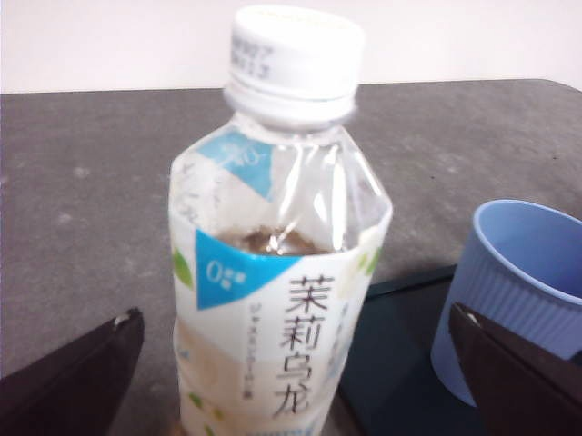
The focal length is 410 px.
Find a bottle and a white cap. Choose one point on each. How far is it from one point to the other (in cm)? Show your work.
Bottle: pixel (282, 208), depth: about 9.8 cm
White cap: pixel (296, 56), depth: about 8.4 cm
Gap in the image plane: about 3.1 cm
Depth gap = 9.8 - 8.4 = 1.4 cm
Distance = sqrt(gap in the image plane^2 + depth gap^2) = sqrt(3.1^2 + 1.4^2) = 3.4 cm
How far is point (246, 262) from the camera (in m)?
0.094
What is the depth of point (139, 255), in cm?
33.0
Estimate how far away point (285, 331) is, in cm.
10.7
